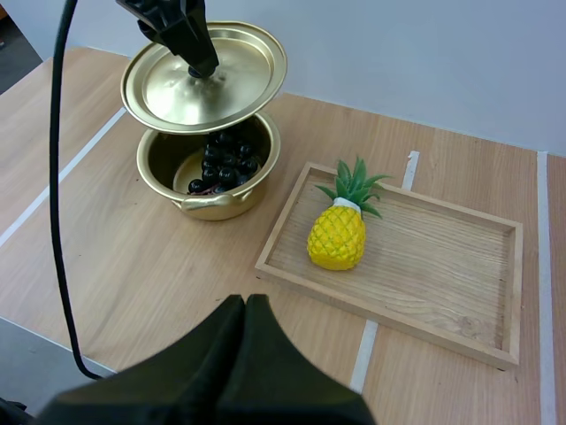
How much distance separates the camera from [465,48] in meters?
0.400

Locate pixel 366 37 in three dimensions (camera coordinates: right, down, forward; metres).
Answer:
(0.104, -0.227, 0.434)

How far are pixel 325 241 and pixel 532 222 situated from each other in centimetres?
27.2

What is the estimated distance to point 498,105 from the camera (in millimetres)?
441

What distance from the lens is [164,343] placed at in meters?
0.346

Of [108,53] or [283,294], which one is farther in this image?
[108,53]

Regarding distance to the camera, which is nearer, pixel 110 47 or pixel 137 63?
pixel 137 63

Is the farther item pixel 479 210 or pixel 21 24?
pixel 21 24

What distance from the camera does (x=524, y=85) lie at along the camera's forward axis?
16.12 inches

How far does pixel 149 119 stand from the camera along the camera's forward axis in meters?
0.333

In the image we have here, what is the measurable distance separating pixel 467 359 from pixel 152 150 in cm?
40.7

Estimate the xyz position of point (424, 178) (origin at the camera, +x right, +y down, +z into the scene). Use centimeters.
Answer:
(18.5, -5.0, 45.2)

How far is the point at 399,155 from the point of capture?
47.5 cm

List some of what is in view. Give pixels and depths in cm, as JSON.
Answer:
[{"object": "grapes", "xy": [222, 163], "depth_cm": 41.1}]

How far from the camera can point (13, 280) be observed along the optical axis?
388mm

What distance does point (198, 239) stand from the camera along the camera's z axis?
41.2cm

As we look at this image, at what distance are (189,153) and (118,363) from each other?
270 mm

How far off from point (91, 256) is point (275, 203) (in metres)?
0.229
